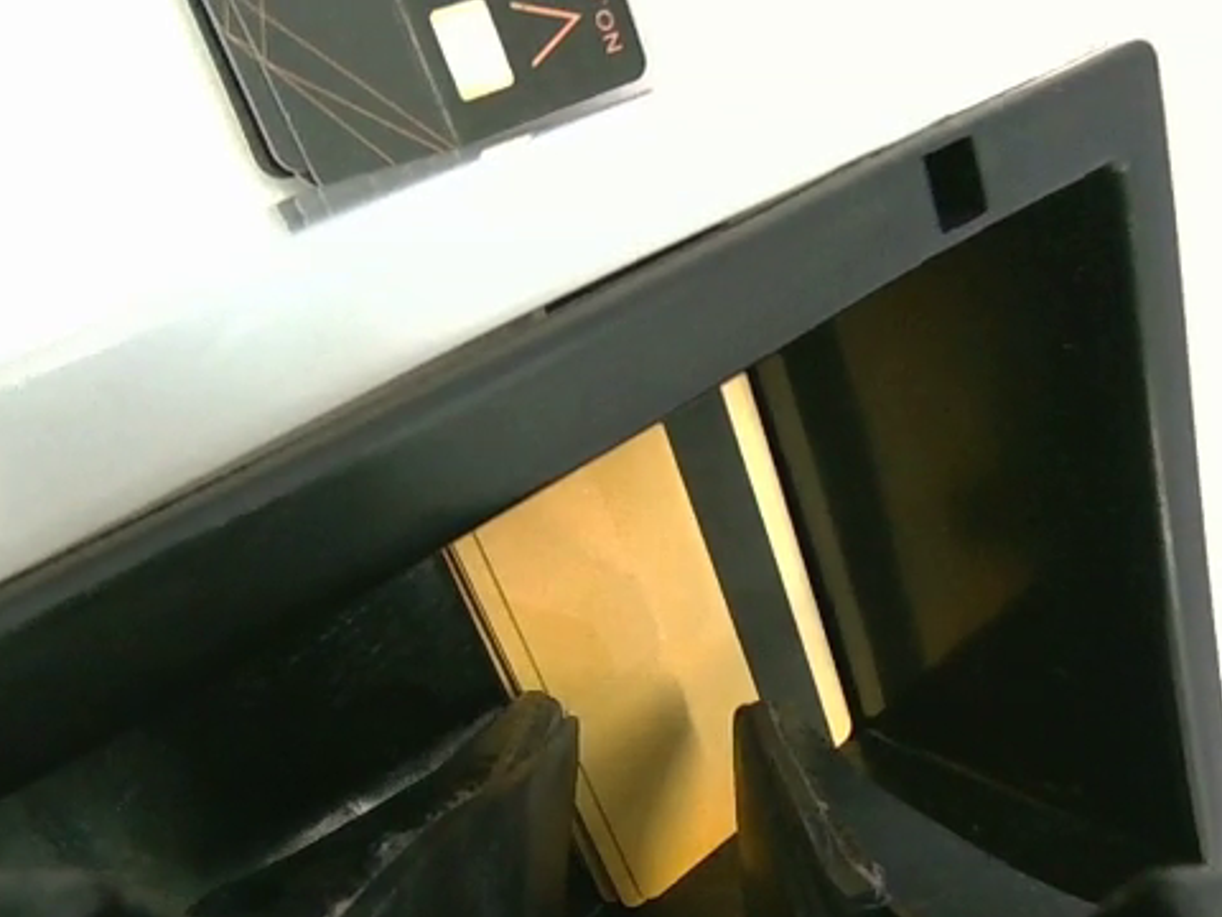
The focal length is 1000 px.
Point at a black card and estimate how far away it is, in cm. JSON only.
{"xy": [352, 82], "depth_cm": 12.6}
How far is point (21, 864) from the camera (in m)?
0.124
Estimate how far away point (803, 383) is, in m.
0.164
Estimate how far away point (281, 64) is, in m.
0.122
